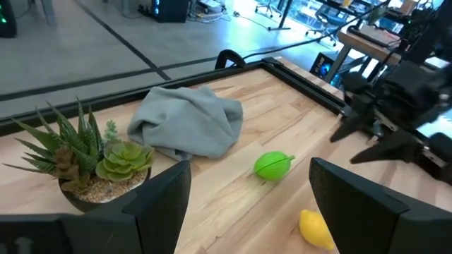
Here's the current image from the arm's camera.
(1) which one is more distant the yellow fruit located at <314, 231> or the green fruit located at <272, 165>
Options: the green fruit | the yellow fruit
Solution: the green fruit
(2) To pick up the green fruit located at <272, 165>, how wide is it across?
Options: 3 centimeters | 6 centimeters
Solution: 6 centimeters
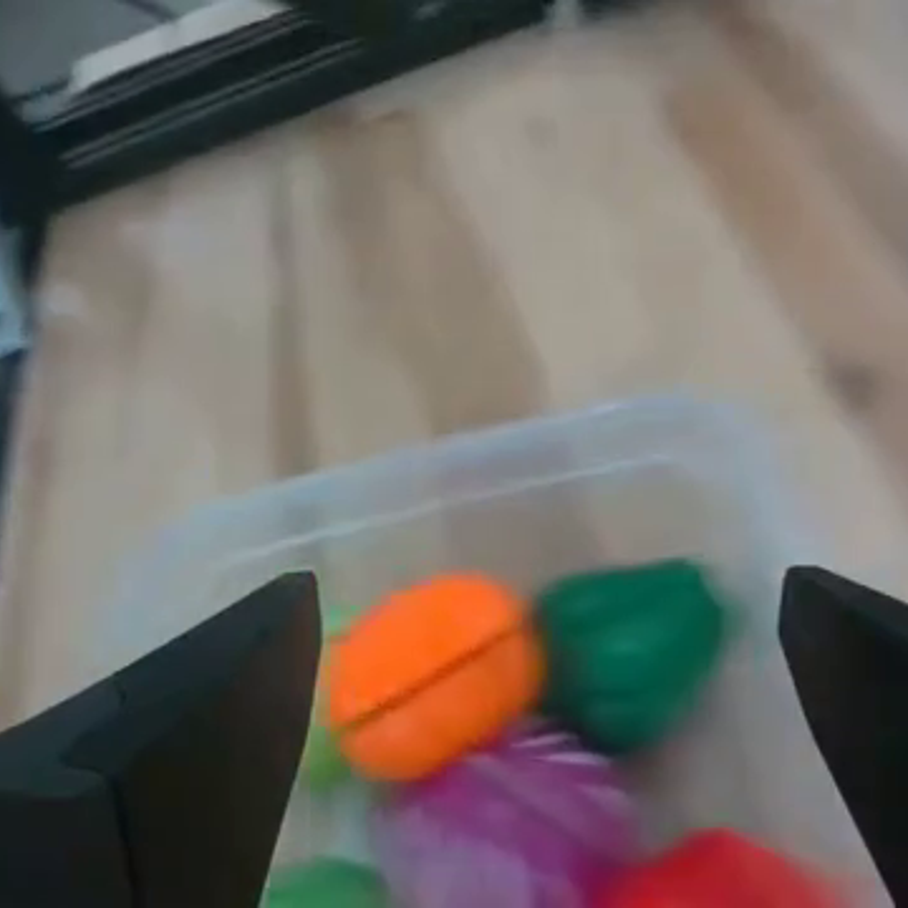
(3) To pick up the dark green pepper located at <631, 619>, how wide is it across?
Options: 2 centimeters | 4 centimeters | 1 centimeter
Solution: 4 centimeters
